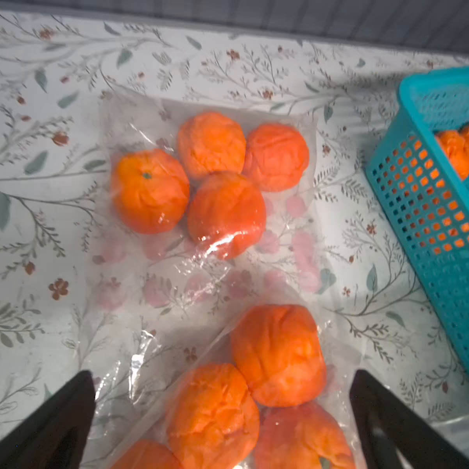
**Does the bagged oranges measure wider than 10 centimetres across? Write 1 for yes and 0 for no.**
0

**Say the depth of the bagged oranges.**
The camera is 17.7 centimetres from the bagged oranges.

